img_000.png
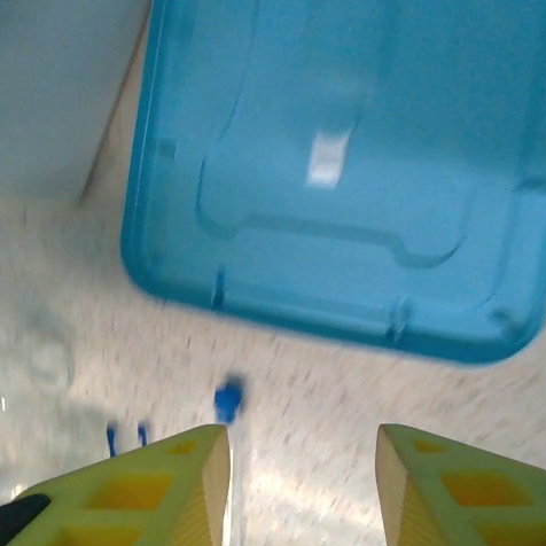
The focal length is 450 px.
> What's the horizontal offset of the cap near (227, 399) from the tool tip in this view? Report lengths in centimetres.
Left 4.2 centimeters.
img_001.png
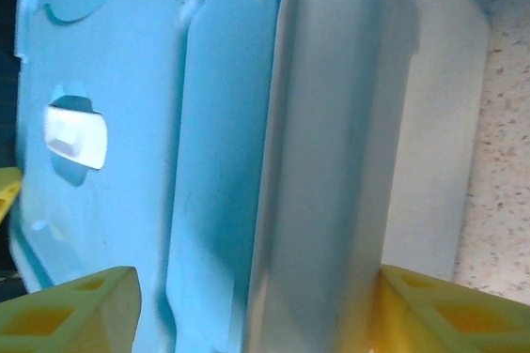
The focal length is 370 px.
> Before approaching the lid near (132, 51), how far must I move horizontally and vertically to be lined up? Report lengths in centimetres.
Left 4.3 centimeters, then up 4.4 centimeters.
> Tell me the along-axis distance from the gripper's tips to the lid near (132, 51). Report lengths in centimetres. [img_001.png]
About 6.9 centimeters.
